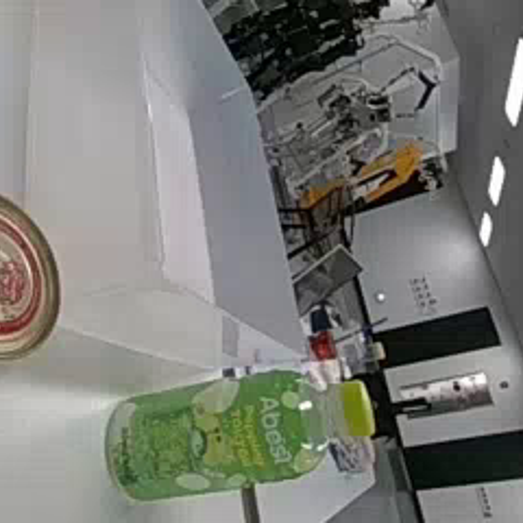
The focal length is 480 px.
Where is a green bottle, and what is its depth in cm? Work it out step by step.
Position in the image: (225, 434)
Endpoints: (108, 456), (370, 408)
Span in pixels = √((370 - 108)² + (456 - 408)²) = 266 px
Physical span ≈ 15.4 cm
Distance = focal length · physical span / span in pixels = 480 · 15.4 / 266 = 27.8 cm
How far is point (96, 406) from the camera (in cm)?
28.8
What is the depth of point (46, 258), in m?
0.238
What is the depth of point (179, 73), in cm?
53.4
